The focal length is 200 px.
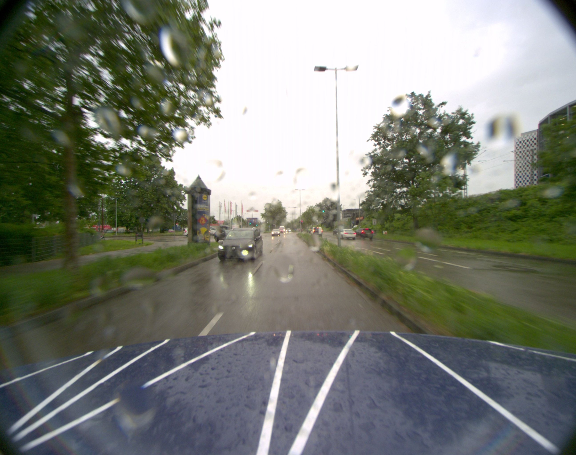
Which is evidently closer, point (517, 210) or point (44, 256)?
point (44, 256)

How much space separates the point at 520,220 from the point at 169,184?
233 feet

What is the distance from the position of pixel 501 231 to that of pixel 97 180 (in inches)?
1309

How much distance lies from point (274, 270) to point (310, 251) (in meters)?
6.69

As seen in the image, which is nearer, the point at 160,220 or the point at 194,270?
the point at 194,270

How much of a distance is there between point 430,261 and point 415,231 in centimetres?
2665

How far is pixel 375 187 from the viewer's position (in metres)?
33.6

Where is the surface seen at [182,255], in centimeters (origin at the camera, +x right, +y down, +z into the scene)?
(-499, 119, 949)

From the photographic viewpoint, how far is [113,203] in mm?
51123

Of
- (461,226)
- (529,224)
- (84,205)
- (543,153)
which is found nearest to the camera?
(543,153)

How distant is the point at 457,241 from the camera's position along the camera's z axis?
20364 millimetres

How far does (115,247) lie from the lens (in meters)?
17.6

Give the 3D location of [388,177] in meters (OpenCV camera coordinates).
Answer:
(16.78, -8.89, 34.17)

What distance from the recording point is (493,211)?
2514 centimetres

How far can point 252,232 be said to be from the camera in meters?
11.2

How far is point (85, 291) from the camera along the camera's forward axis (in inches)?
191

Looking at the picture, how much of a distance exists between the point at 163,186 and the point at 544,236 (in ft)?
227

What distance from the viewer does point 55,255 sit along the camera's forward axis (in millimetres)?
12632

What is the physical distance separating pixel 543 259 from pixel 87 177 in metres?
22.2

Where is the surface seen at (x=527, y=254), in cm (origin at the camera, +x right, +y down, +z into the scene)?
(1327, 139, 1124)

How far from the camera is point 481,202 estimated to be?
28.3 meters

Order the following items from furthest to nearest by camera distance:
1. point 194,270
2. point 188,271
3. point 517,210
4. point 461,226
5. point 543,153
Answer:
1. point 461,226
2. point 517,210
3. point 543,153
4. point 194,270
5. point 188,271

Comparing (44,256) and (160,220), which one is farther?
(160,220)
